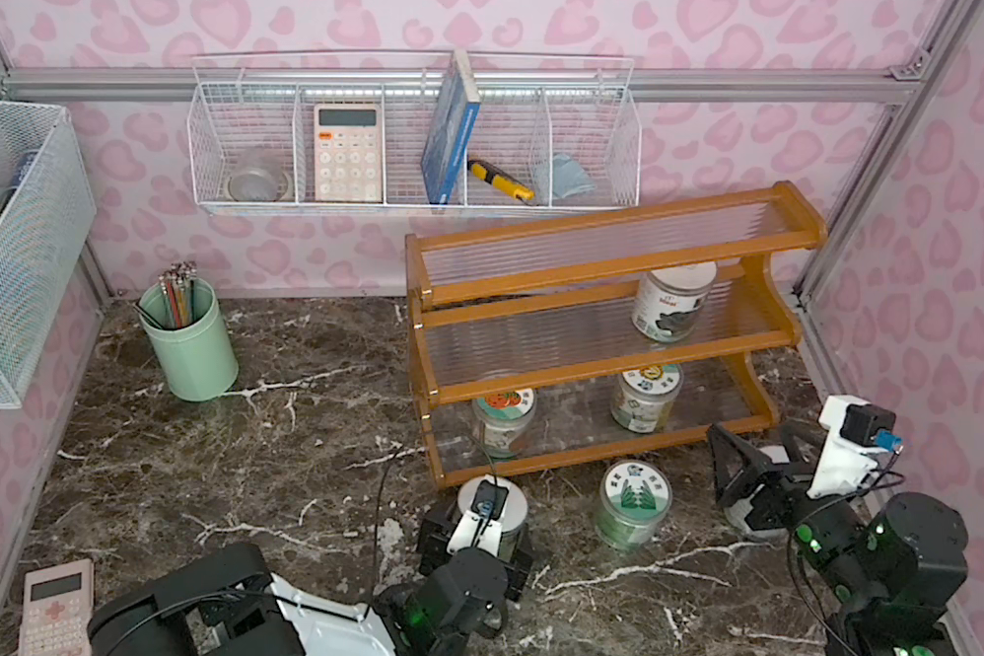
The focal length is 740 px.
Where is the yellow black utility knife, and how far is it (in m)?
(495, 179), 0.970 m
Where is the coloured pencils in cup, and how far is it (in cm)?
(177, 283), 100.2 cm
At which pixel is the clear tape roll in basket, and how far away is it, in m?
(262, 182), 0.960 m
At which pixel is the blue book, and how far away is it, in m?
(450, 132), 0.897 m
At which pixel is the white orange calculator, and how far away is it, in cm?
(348, 134), 95.9 cm
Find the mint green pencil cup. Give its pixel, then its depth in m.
(196, 361), 1.035 m
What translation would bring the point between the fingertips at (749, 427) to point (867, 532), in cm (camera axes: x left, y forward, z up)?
-2.3, -15.8, -6.8
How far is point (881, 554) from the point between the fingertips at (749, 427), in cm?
19.9
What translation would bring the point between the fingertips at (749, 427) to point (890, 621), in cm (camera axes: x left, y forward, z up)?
-3.6, -16.8, -13.7
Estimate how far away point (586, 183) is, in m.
1.015
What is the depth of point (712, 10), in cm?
92.4
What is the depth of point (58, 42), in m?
0.946
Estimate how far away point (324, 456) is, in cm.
103.7
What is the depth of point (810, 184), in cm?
111.8
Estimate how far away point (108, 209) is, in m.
1.146
